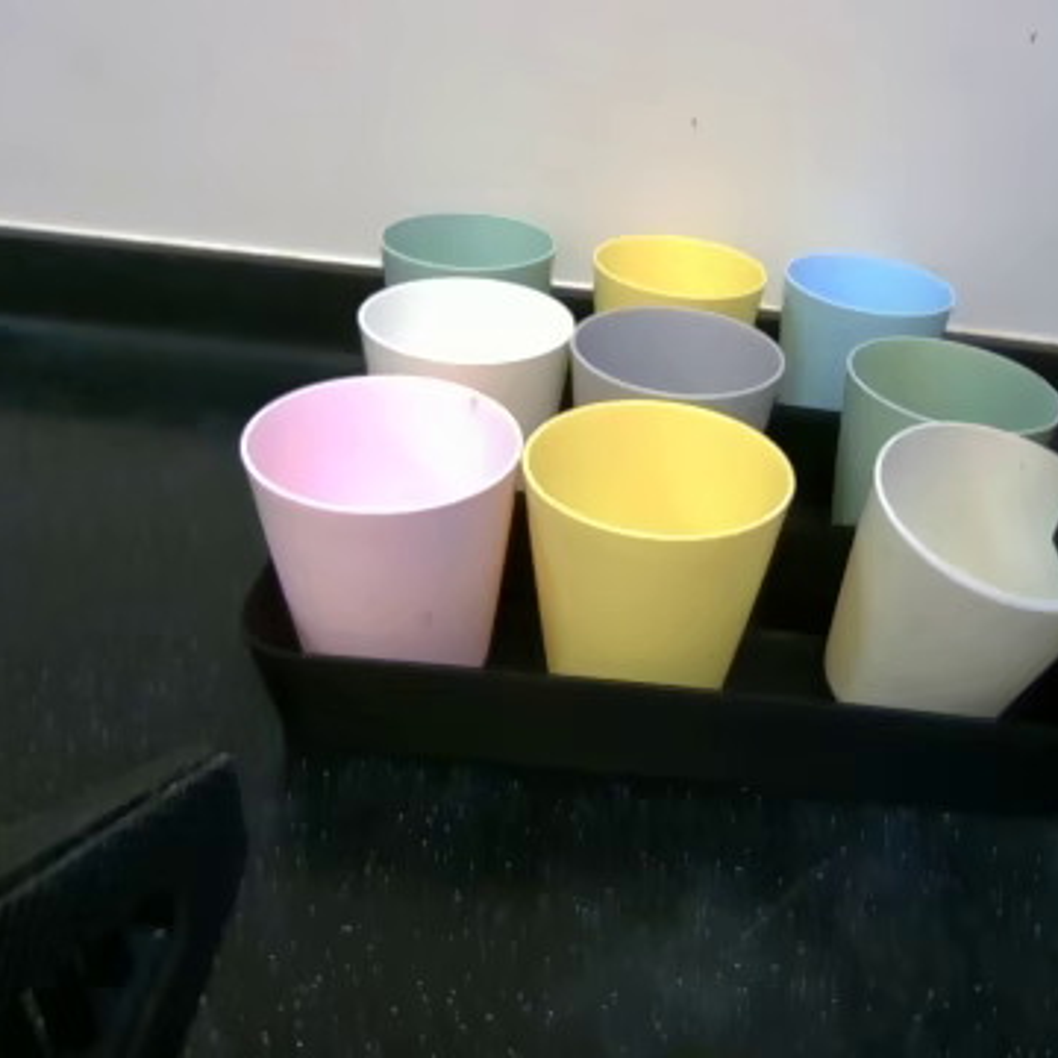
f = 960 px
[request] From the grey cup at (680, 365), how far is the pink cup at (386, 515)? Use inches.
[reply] approx 6.3 in
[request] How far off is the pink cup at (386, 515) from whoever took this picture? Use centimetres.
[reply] The pink cup at (386, 515) sits about 23.4 cm away.
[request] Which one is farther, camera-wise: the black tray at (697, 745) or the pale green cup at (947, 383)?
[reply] The pale green cup lies farther out.
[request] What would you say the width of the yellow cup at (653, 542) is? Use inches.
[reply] Approximately 2.6 in.
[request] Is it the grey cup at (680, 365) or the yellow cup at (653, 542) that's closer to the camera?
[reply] Closer: the yellow cup
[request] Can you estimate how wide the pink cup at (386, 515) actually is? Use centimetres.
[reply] Roughly 6.4 cm.
